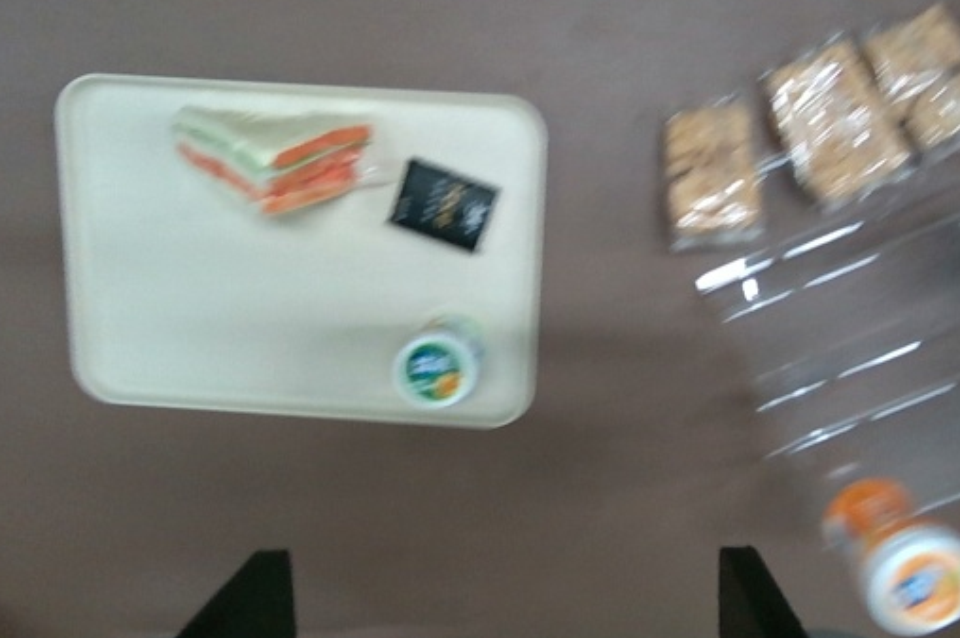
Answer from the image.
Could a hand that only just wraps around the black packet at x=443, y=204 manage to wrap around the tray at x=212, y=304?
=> No
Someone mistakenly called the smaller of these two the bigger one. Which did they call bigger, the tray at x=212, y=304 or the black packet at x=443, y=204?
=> The black packet
